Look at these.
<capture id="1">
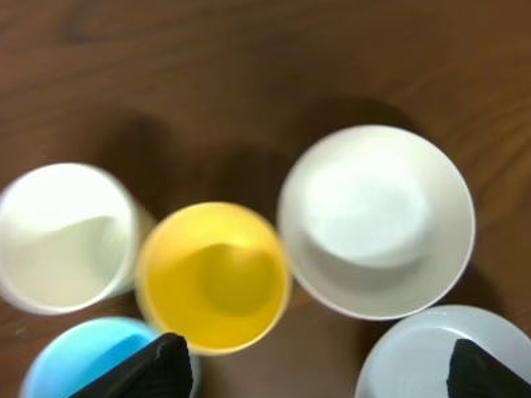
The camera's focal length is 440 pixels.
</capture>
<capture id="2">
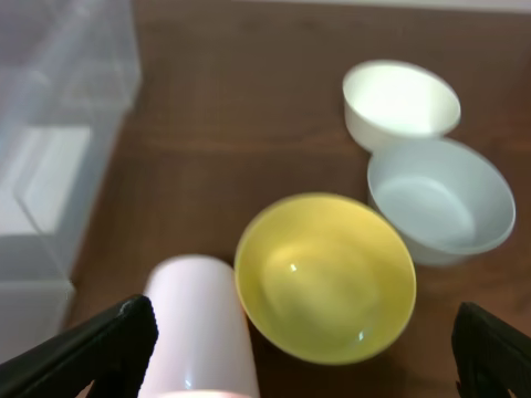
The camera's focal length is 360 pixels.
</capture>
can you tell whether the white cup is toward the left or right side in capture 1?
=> Left
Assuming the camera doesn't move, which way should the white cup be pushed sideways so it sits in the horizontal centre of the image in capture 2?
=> Left
